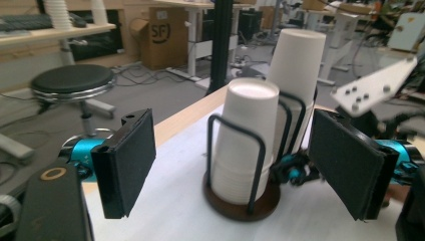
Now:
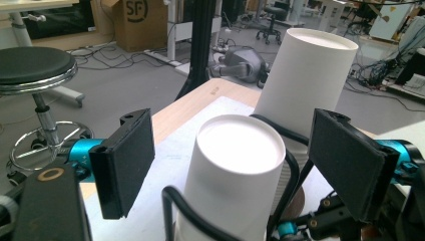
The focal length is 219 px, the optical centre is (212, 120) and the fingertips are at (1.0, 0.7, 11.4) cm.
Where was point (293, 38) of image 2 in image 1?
[285, 36]
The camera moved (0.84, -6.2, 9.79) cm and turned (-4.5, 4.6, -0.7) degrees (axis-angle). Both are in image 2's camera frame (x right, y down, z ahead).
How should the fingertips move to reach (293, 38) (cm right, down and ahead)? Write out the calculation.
Same point in image 1: (285, 36)
Lens distortion: small
Without the rotation = (285, 36) rotated by (4.5, -4.6, 0.7) degrees = (269, 19)
Shift in x = 269 − 293 = -24 px
Pixels from centre = 269 − 212 = 57 px
Depth = (focal length × move right − pixels from centre × move ahead) ÷ shift = (219 × 0.84 − 57 × 9.79) ÷ (-24) = (183.96 − 558.03) ÷ (-24) = -374.07 ÷ (-24) = 15.6 cm
Right of the camera = (x − centre x) × depth ÷ focal length = (293 − 212) × 15.6 ÷ 219 = 5.8 cm
Down from the camera = (y − centre y) × depth ÷ focal length = (38 − 120) × 15.6 ÷ 219 = -5.8 cm
From the fingertips = (right, down, depth) − fingertips = (5.8, -5.8, 15.6) − (1.0, 0.7, 11.4) = (4.8, -6.5, 4.2) cm
Between the fingers? no
